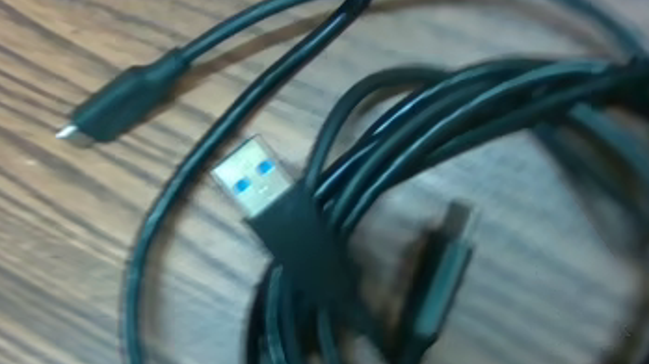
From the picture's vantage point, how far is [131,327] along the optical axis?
0.506 feet

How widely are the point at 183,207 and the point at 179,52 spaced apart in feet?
0.135

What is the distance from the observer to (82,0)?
0.170 m

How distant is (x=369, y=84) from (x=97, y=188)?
0.256 ft

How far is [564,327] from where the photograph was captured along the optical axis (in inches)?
5.75

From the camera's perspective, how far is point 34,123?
166mm

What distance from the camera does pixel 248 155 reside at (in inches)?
6.23

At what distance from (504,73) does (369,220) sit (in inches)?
1.90

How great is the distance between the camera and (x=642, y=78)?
146 mm

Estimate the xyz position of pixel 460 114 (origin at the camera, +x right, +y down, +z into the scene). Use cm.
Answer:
(3.2, -1.6, 14.7)

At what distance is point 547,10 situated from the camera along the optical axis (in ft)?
0.516

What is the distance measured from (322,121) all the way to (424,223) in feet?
0.122

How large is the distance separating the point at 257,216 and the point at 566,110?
0.254 ft

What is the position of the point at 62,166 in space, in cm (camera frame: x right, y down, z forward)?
(-7.3, -0.4, 16.4)

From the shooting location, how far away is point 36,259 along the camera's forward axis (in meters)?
0.161

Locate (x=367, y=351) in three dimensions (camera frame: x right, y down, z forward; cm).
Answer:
(1.1, 4.3, 14.9)

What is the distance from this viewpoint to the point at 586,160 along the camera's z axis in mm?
151
